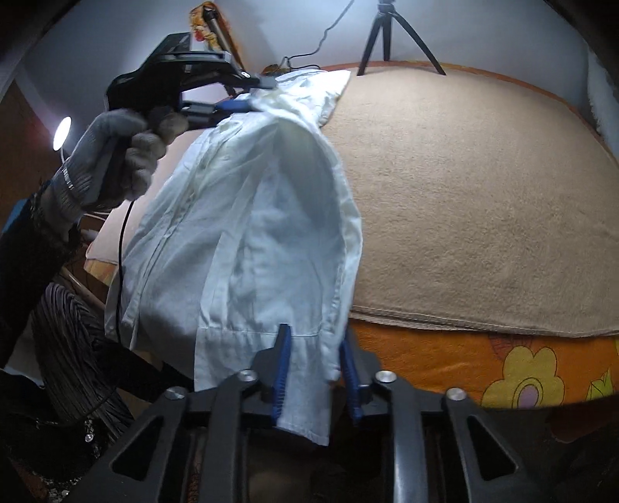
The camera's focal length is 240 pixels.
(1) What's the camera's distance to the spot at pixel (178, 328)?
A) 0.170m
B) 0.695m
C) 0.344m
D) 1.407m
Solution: A)
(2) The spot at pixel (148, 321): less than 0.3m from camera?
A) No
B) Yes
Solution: B)
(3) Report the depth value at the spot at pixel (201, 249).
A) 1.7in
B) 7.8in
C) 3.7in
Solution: B)
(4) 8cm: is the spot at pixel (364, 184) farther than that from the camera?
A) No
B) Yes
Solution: B)
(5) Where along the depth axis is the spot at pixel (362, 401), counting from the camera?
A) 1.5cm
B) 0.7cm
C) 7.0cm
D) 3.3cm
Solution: C)
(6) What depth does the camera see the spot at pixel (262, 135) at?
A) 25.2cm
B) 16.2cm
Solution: A)
